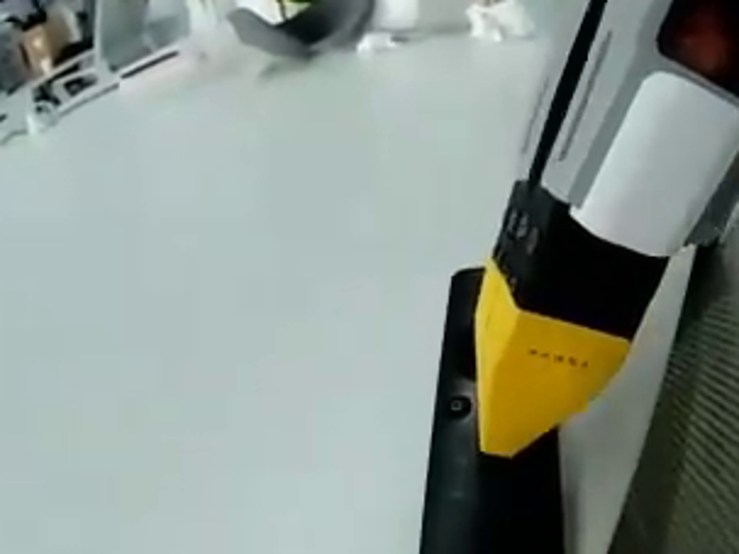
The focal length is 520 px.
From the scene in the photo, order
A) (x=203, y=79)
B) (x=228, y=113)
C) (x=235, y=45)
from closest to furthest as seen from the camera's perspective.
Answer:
(x=228, y=113)
(x=203, y=79)
(x=235, y=45)

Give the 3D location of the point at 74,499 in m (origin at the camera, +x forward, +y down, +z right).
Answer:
(0.168, 0.078, -0.123)

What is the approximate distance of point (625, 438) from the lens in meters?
0.140

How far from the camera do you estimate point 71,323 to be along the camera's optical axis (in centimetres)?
25.9

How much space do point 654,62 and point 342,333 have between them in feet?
0.517

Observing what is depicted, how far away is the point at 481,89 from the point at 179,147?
26.3 cm

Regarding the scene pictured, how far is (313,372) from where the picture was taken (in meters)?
0.191

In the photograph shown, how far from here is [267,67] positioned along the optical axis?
60.1 centimetres

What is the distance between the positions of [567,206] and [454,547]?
81 millimetres

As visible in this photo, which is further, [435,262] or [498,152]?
[498,152]

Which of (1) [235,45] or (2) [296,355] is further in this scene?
(1) [235,45]

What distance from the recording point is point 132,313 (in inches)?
9.83

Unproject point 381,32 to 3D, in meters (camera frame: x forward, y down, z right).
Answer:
(0.574, -0.293, 0.000)

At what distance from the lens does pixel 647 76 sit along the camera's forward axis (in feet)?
0.226

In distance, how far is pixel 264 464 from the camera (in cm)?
16.3

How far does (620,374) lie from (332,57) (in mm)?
516

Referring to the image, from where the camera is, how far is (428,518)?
12.0 cm

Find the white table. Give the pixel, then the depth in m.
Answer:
(130, 364), 0.219 m
